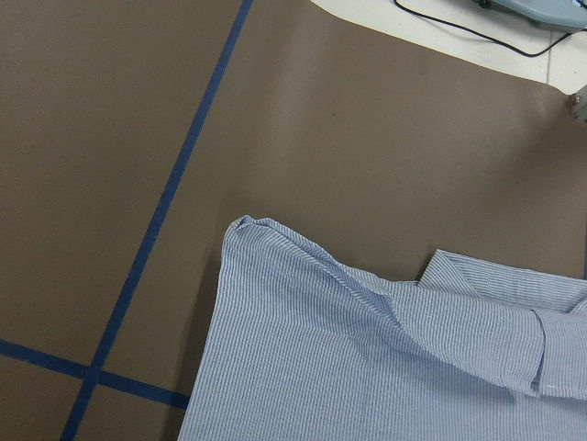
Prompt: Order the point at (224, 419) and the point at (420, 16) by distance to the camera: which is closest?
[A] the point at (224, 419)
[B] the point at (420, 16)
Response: A

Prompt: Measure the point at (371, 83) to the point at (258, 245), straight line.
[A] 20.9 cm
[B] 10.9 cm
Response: A

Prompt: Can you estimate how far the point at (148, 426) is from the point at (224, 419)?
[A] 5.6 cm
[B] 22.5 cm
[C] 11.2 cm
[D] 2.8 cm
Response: A

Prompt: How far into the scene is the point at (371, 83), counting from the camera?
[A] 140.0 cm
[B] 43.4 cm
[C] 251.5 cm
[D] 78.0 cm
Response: B

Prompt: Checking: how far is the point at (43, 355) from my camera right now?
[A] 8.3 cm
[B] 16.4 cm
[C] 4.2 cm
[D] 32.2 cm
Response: D

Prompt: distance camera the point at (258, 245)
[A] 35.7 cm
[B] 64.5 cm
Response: A

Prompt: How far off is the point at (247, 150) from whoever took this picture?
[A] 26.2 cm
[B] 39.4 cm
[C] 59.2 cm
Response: B

